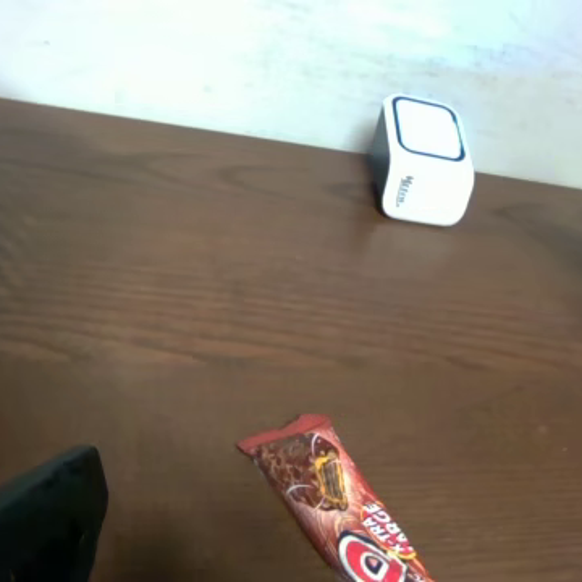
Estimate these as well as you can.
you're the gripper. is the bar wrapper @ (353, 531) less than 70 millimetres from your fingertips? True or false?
false
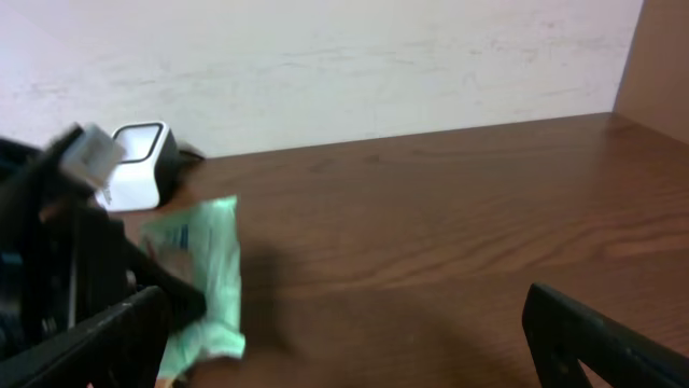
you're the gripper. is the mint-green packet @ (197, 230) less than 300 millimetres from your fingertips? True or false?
true
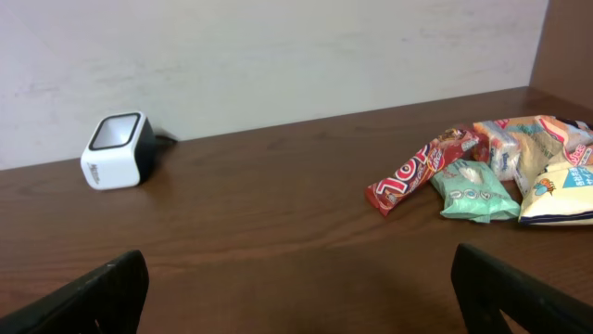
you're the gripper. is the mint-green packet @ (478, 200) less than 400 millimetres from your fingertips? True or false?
true
